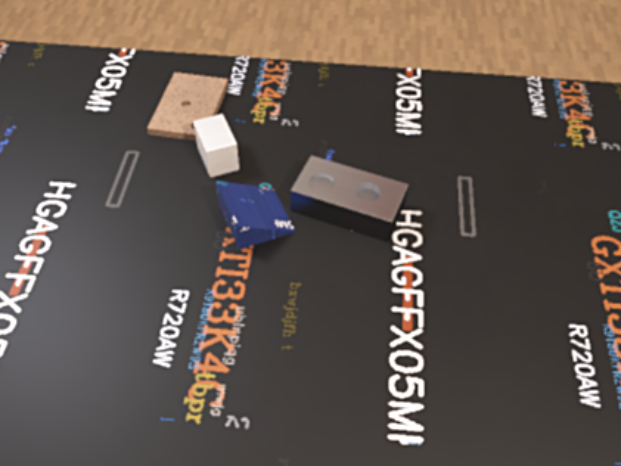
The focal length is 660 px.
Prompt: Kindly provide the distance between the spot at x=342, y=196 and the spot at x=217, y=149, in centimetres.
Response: 12.6 cm

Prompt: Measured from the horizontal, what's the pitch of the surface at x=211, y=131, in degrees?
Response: 0°

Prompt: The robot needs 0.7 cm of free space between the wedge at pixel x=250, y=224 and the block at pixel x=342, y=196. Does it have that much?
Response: no

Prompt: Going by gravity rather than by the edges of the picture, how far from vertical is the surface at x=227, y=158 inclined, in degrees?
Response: 0°

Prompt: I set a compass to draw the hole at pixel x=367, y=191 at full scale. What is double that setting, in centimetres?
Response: 2.3 cm

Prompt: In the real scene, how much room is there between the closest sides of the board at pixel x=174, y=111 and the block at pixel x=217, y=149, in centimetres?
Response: 0.6 cm

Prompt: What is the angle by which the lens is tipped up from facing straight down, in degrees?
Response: 39°

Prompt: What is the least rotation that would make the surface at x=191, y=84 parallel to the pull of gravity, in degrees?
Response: 90°

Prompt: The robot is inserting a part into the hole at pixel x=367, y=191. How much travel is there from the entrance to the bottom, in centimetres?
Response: 0.8 cm

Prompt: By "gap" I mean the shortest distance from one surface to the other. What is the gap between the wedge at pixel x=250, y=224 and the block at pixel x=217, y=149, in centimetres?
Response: 3.6 cm

